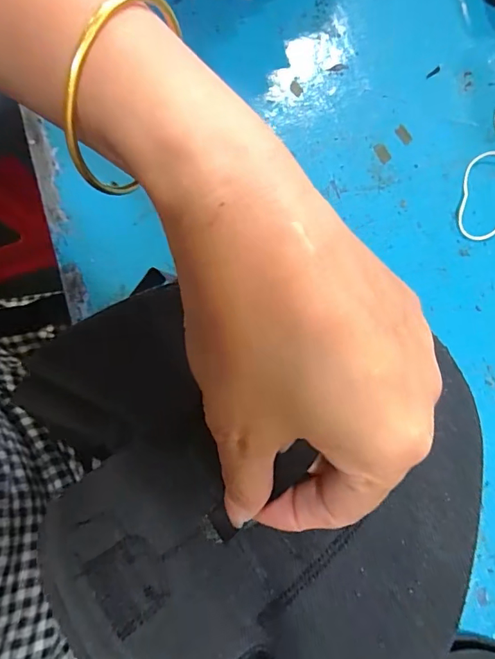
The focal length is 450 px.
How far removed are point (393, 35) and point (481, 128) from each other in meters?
0.096

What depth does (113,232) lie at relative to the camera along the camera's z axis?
0.302 m

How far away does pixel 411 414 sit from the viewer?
12.0 cm

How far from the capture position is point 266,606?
0.568 ft

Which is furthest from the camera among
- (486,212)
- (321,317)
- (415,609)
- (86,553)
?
(486,212)

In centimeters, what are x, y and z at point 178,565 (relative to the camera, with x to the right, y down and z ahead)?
(-2.4, 8.9, 18.0)

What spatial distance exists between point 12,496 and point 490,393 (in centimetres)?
28.9

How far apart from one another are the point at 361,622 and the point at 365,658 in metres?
0.011

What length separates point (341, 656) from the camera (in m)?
0.164

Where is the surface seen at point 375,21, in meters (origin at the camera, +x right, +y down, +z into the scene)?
(0.098, -0.231, 0.316)

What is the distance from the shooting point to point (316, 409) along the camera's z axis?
0.117m

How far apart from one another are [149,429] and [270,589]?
0.077m

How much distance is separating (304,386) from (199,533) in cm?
9.9

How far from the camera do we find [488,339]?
26.5 centimetres

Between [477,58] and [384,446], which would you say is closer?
[384,446]

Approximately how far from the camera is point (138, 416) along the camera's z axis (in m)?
0.195

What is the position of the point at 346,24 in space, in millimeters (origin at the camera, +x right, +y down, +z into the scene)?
(76, -228, 318)

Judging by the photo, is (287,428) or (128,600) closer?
(287,428)

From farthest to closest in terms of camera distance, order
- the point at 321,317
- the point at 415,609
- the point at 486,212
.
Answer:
the point at 486,212 → the point at 415,609 → the point at 321,317

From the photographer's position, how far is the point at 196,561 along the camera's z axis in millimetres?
180

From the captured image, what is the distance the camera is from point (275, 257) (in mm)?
107

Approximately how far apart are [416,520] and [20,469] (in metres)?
0.245

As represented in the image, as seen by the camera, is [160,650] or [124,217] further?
[124,217]
